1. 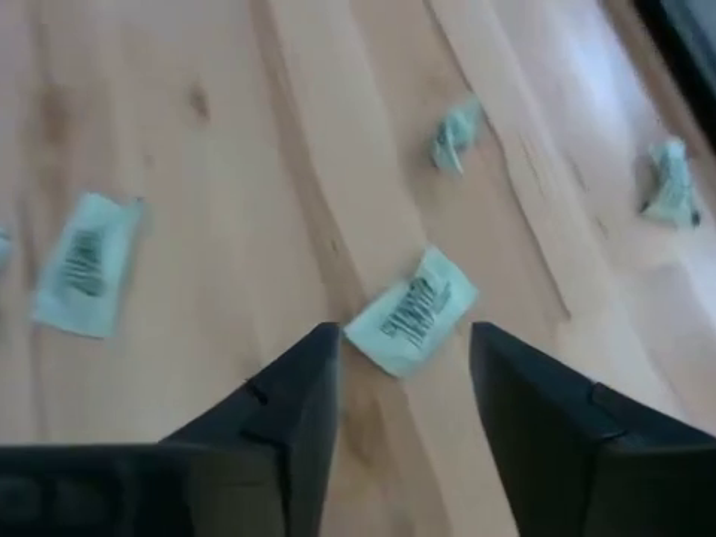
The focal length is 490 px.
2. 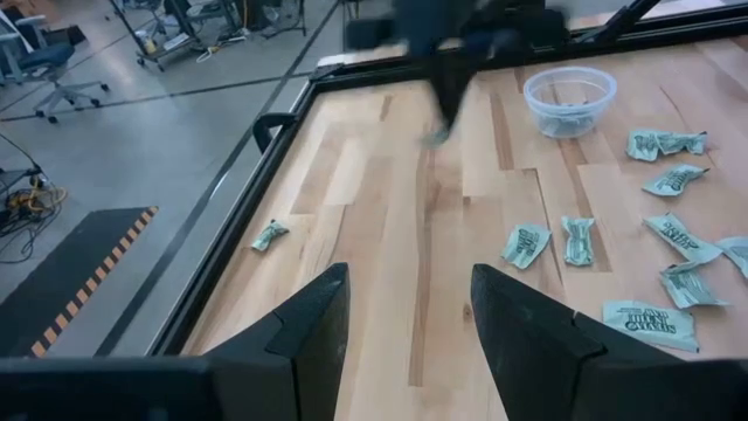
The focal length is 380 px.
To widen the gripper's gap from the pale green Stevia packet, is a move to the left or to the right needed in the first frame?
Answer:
left
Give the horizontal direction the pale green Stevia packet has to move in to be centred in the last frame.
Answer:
left
